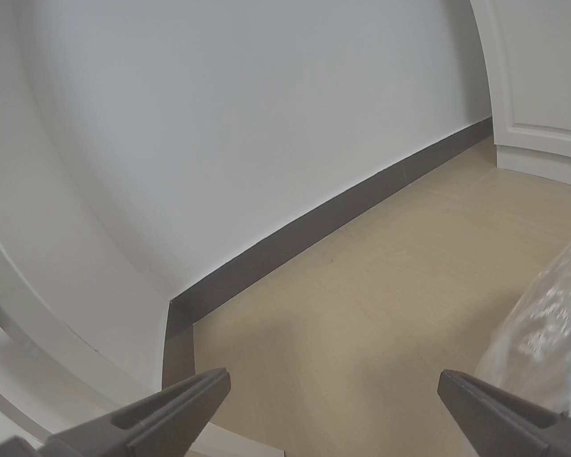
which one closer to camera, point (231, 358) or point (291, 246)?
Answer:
point (231, 358)
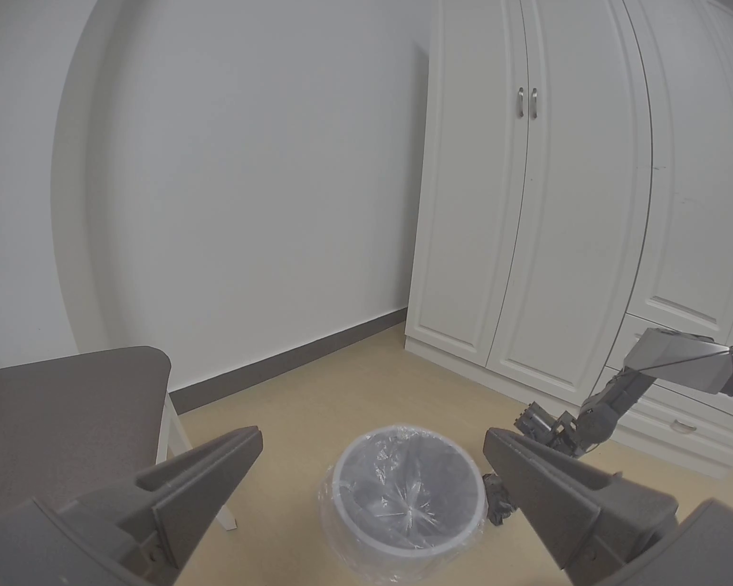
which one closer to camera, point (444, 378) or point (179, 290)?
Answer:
point (179, 290)
